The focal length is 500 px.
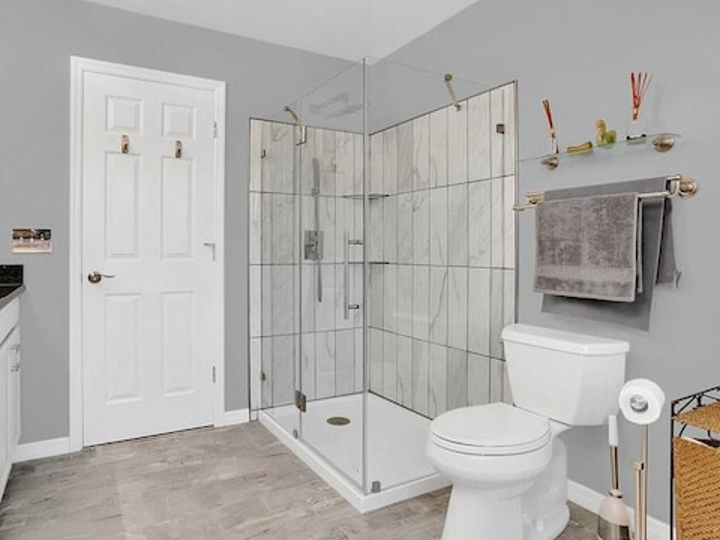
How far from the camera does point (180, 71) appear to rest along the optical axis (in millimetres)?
2829

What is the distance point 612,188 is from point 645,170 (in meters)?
0.12

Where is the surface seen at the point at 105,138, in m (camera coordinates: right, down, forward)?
(-1.40, -0.72, 2.64)

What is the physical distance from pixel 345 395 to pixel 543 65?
1841 mm

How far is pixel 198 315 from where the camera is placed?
9.67ft

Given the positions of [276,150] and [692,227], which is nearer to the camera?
[692,227]

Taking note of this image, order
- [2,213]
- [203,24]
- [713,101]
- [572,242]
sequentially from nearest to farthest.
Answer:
[713,101] → [572,242] → [2,213] → [203,24]

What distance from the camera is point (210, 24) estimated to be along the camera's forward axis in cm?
286

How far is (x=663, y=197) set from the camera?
181 cm

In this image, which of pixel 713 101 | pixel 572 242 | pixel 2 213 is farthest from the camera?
pixel 2 213

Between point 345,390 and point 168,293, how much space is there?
118cm

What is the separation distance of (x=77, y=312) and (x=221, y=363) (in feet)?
2.81

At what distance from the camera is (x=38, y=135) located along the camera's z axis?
2.48 m

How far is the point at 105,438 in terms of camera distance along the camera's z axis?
2710mm

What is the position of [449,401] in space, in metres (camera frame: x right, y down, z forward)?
(0.46, 0.69, 2.66)

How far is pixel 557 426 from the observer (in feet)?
6.37

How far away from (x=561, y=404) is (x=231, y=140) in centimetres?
230

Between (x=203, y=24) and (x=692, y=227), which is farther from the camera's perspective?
(x=203, y=24)

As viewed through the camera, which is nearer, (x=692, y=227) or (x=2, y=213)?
(x=692, y=227)

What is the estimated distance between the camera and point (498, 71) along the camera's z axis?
250 cm

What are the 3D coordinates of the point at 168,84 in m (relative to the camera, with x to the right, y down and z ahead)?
(-1.11, -1.07, 2.80)

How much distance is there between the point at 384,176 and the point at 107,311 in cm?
169

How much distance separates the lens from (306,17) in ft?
9.17
